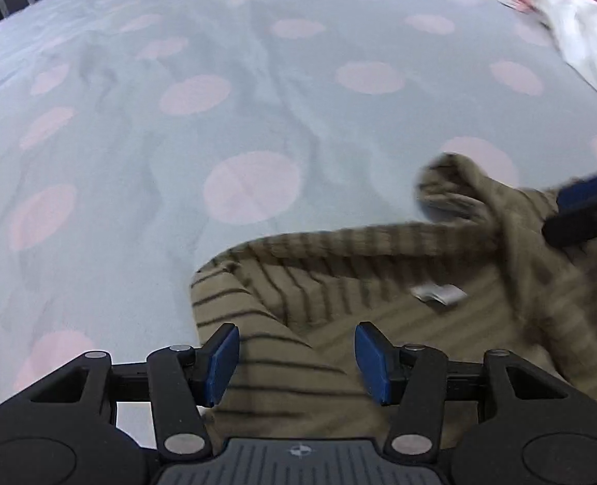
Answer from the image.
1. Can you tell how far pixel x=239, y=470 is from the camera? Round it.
5 centimetres
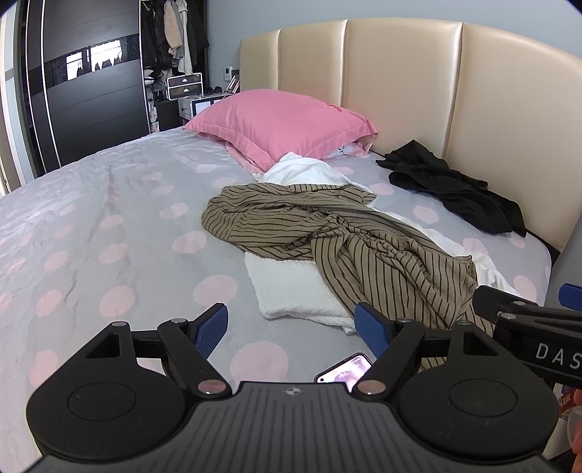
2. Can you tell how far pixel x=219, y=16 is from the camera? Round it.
165 centimetres
